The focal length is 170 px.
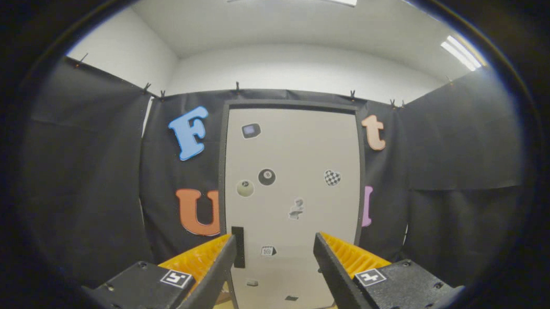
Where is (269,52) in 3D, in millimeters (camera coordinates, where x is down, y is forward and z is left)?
(-1351, 1626, 50)

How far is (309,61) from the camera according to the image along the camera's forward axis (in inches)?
61.26

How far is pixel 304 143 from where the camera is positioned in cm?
44.2

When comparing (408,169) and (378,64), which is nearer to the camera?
(408,169)

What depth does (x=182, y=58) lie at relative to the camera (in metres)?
1.689

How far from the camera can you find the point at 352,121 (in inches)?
18.29

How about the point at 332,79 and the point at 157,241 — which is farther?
the point at 332,79

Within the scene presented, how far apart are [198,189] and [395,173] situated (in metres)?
1.310

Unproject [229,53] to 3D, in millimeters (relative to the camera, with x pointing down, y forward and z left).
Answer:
(-1415, 1662, 517)

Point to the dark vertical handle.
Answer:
(238, 247)

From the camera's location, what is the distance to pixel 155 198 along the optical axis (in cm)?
81.1

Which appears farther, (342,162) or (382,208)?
(382,208)

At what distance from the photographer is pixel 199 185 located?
895 mm

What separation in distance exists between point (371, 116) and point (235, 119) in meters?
1.050

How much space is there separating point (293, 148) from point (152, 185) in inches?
35.76

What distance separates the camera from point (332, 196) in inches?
16.23

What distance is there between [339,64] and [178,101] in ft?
5.293

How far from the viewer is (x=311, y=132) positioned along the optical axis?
45.0 cm
